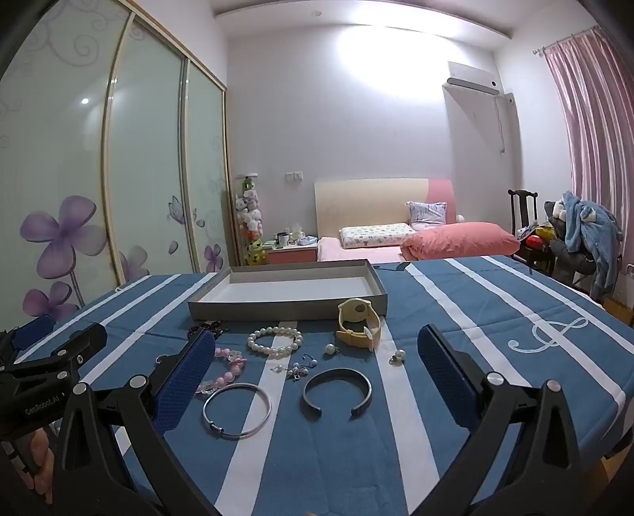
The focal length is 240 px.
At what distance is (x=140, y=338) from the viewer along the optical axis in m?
0.311

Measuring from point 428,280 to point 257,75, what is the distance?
275.2 cm

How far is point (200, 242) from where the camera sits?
5.805ft

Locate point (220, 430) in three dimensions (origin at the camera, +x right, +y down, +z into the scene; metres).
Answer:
(-0.085, 0.152, 0.163)

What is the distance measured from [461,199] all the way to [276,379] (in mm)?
2770

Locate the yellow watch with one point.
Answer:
(359, 324)

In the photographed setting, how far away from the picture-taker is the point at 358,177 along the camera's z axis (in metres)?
2.332

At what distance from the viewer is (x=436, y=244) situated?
1230 mm

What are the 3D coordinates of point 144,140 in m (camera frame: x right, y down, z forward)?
(-1.018, -0.691, 1.060)

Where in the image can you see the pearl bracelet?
[274, 340]

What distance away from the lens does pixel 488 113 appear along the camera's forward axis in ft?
6.748

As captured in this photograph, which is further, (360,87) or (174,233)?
(360,87)

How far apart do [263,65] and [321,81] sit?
2.293ft

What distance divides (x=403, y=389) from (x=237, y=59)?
3.187 meters

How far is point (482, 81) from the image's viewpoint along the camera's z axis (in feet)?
5.986

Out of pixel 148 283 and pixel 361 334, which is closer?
pixel 361 334

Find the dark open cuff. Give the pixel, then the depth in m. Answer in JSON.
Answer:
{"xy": [337, 392], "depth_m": 0.216}

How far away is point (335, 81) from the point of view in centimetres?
209.6

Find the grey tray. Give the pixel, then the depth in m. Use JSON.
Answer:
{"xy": [287, 310], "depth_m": 0.358}

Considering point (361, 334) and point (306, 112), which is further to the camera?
point (306, 112)

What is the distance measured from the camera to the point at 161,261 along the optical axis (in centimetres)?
129.0

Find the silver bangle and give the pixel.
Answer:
[237,410]
